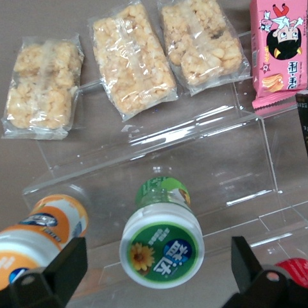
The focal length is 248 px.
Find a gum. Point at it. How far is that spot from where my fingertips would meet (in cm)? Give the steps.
Where the fingertips would meet: at (161, 239), depth ~ 15.5 cm
Gum: at (162, 240), depth ~ 15.4 cm
Ahead = object depth - fingertip depth = 15.4 - 15.5 = -0.1 cm
Right of the fingertips ~ 0.1 cm
Down from the fingertips ~ 0.1 cm
Total distance = sqrt(ahead**2 + right**2 + down**2) = sqrt((-0.1)**2 + 0.1**2 + 0.1**2) = 0.2 cm
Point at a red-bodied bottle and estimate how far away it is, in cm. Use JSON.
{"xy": [295, 270], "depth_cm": 17.3}
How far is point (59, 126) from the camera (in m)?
0.249
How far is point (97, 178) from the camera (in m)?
0.302
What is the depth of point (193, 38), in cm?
25.2
